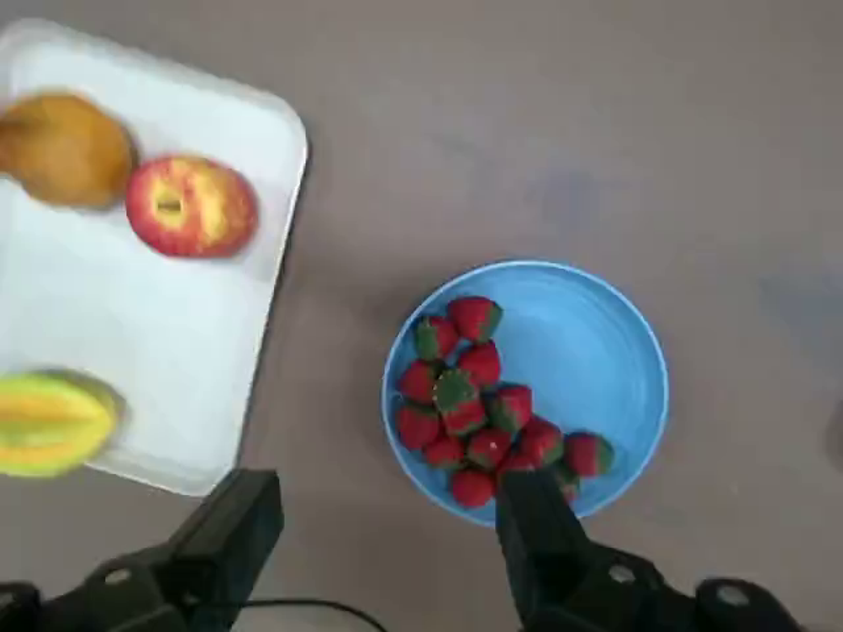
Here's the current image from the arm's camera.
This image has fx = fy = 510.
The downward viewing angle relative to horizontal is 79°.
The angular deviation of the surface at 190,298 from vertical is 89°.
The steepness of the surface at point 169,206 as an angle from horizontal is 6°.
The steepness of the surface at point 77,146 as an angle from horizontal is 51°.
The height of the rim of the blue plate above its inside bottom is 2.5 cm.
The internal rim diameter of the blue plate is 19.1 cm.
